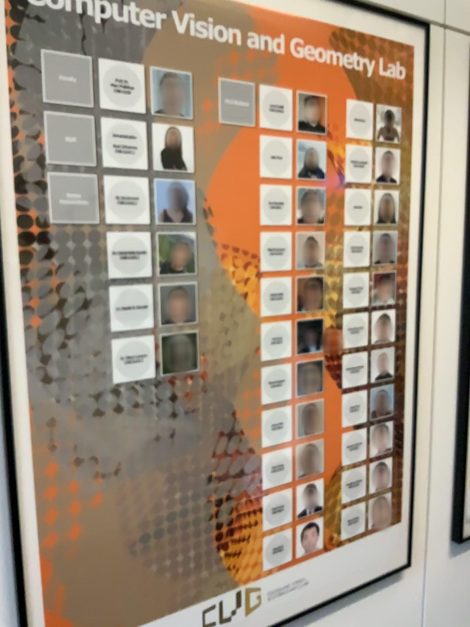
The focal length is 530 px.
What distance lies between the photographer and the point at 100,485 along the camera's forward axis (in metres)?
0.89

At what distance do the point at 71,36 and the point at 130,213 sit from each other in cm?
27

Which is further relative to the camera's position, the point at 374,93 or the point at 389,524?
the point at 389,524

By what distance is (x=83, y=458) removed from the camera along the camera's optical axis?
0.87 meters

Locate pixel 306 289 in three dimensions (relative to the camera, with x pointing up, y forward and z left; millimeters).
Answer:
(36, 1074, -146)

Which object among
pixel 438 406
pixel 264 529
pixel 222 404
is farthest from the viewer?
pixel 438 406

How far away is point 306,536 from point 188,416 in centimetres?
42

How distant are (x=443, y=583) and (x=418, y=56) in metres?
1.36

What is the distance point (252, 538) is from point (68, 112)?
0.86 m

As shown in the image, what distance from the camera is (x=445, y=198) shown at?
1.29 meters

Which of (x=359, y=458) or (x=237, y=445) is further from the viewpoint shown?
(x=359, y=458)

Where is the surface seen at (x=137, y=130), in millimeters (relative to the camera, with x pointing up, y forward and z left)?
(288, 862, 158)

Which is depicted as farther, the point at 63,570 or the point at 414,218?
the point at 414,218

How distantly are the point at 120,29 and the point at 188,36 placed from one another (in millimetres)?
121

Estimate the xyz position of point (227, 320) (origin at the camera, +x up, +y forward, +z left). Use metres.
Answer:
(-0.03, 0.99, 0.01)

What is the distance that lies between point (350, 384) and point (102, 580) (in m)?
0.62

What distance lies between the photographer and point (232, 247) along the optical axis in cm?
98

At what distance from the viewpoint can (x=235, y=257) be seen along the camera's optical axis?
3.23 ft

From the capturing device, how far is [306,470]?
3.70ft

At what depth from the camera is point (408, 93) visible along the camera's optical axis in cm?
117

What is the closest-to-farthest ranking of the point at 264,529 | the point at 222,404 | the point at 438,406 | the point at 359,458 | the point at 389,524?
the point at 222,404 < the point at 264,529 < the point at 359,458 < the point at 389,524 < the point at 438,406

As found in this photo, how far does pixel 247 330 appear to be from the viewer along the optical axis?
1.01 metres

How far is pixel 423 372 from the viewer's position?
4.38ft
